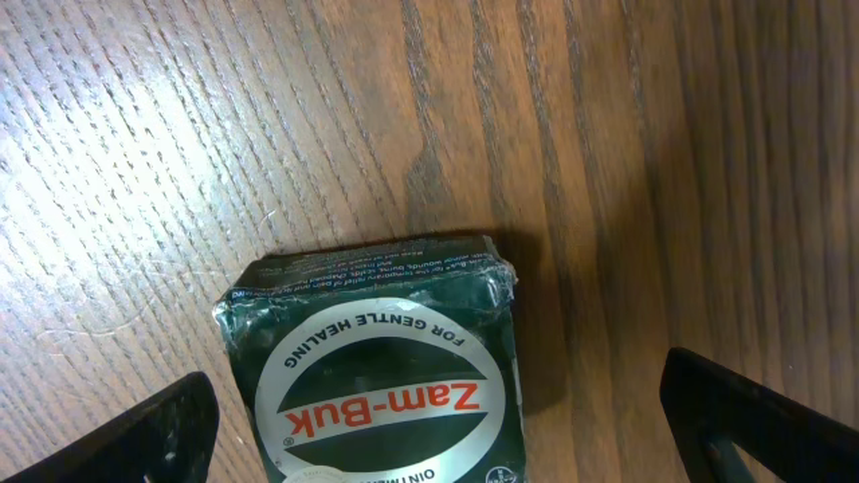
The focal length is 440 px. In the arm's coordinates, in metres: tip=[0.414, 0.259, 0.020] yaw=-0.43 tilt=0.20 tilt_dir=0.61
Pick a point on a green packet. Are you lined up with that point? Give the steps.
Green packet: pixel (368, 329)
Going straight down, the gripper lands at: (422, 388)
Error right in the image ~ -0.012 m
Error up in the image ~ 0.015 m
Image right, in the arm's axes = (cos(yaw), sin(yaw)) = (cos(-0.43), sin(-0.43)) = (0.909, -0.417)
Image up, in the arm's axes = (-sin(yaw), cos(yaw)) = (0.417, 0.909)
Move = error right * image right + error up * image up = -0.012 * (0.909, -0.417) + 0.015 * (0.417, 0.909) = (-0.005, 0.019) m
Target = tip + move = (0.414, 0.259) + (-0.005, 0.019) = (0.409, 0.278) m
Length of the move = sqrt((-0.005)**2 + 0.019**2) = 0.01965 m
Lined up (within 0.02 m)? 0.01965 < 0.02, so yes
